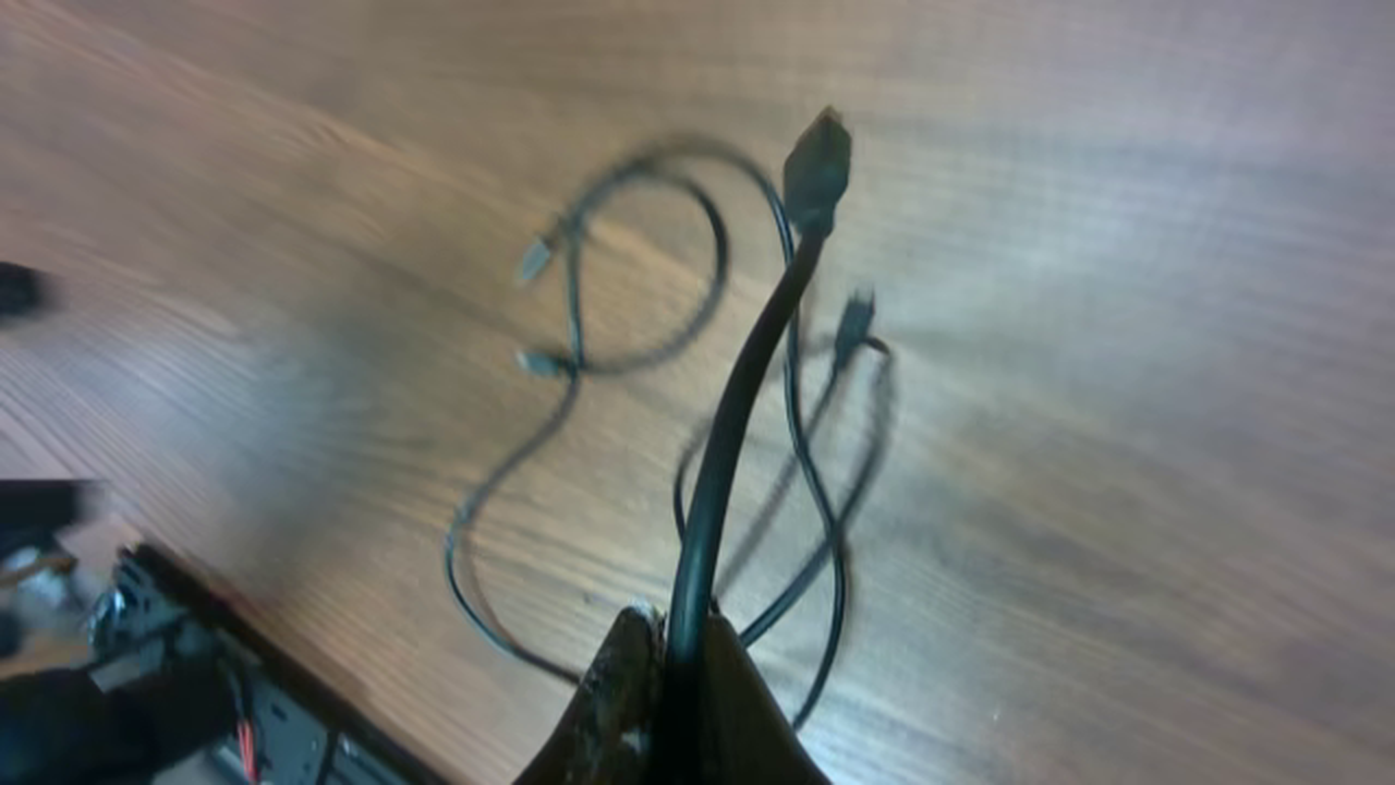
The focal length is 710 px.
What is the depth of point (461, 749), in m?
0.449
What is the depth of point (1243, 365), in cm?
27.7
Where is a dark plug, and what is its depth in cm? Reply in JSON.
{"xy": [820, 160], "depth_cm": 33.1}
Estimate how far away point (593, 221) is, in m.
0.386
